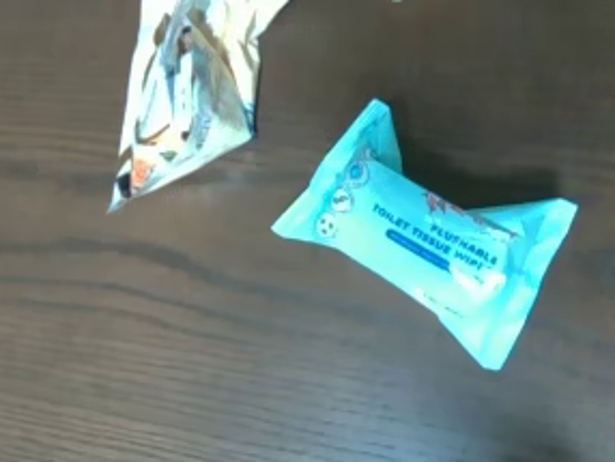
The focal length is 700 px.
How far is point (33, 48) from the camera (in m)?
0.468
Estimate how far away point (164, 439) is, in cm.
38.1
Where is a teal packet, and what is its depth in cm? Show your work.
Position in the image: (428, 231)
Opposite edges: (326, 155), (538, 291)
Span in pixels = √((538 − 326)² + (291 − 155)²) = 252 px
True span ≈ 12.0 cm
Distance from the camera = focal length × true span / span in pixels = 700 × 12.0 / 252 = 33.3 cm
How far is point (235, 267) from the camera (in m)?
0.391
